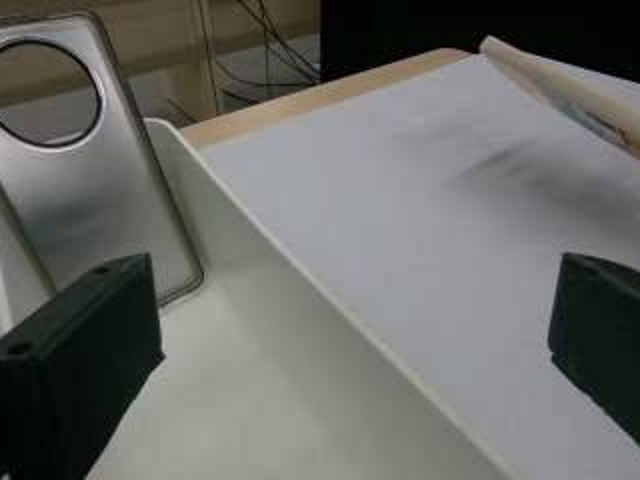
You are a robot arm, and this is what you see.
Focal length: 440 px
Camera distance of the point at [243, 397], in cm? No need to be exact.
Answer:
22 cm
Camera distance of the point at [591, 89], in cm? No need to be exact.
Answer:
26 cm
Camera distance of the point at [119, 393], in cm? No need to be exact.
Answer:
8 cm
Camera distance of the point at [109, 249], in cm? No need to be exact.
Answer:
24 cm
